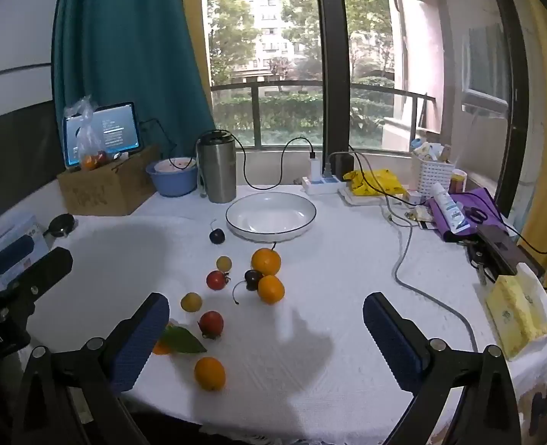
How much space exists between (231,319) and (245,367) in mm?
71

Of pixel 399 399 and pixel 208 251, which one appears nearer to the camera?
pixel 399 399

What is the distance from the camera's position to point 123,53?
0.467 metres

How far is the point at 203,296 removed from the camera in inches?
12.06

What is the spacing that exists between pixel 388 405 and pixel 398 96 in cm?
240.6

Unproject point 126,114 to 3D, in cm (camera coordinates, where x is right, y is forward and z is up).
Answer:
(-44.4, 56.2, 33.1)

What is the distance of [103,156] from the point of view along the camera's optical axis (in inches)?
18.86

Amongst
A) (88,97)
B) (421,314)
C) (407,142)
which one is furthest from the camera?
(407,142)

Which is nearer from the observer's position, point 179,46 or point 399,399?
point 399,399

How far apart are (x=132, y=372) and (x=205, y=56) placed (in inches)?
24.96

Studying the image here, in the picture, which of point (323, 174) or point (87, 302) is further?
point (323, 174)

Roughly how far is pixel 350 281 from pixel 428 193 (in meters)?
0.363

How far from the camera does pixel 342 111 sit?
595 mm

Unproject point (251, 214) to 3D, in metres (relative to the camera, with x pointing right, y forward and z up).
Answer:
(-0.046, 0.498, 0.017)

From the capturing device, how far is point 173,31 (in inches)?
15.50

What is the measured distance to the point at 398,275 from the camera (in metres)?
0.319

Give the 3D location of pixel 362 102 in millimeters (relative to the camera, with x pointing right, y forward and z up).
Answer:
(843, 1891, 1121)

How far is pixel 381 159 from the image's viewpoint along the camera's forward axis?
1990 millimetres

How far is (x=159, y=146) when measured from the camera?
661 mm

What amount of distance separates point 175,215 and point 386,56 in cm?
241.9

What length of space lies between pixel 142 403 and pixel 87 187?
546 mm

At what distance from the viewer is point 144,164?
56.8cm

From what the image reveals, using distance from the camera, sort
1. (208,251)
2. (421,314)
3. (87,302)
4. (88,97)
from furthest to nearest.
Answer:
(88,97) > (208,251) > (87,302) > (421,314)
